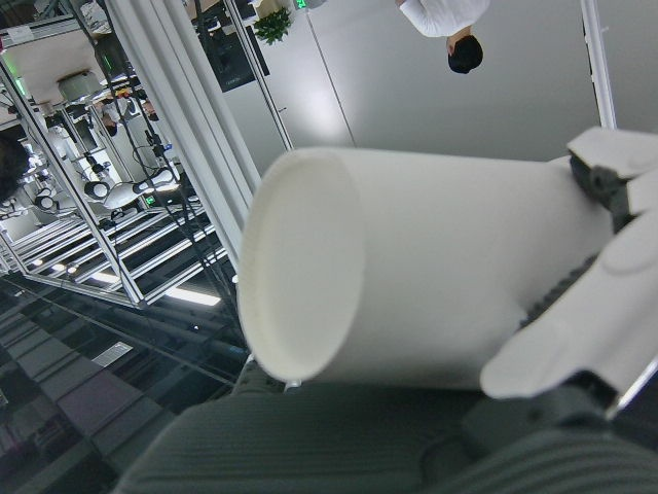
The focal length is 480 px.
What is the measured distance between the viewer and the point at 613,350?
0.09 meters

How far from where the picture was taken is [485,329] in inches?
4.11

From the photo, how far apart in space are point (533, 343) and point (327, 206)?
1.98 inches

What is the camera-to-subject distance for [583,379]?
0.09 metres

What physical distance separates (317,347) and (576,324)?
52 mm

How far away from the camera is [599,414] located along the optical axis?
0.08m

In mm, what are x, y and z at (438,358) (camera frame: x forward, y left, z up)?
(105, -24, -24)

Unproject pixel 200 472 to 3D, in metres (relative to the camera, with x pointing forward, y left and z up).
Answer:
(0.091, 0.025, -0.043)

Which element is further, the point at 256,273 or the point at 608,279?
the point at 256,273

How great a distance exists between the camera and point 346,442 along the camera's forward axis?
9.5cm

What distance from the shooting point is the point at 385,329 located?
0.323 ft

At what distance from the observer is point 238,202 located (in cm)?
48.5

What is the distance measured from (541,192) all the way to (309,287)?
61 mm

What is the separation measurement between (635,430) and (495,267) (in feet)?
0.19

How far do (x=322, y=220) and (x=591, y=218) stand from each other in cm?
6.8

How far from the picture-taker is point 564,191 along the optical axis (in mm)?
119

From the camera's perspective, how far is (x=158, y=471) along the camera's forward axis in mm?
91

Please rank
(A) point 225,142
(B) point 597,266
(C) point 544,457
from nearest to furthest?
(C) point 544,457 < (B) point 597,266 < (A) point 225,142

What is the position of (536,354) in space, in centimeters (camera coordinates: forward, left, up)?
(9.0, -3.9, -2.0)

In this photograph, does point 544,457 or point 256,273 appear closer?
point 544,457

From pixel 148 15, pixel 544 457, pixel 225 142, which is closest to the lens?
pixel 544 457

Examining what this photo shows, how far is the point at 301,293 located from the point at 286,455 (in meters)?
0.04

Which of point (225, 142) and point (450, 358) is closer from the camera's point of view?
point (450, 358)
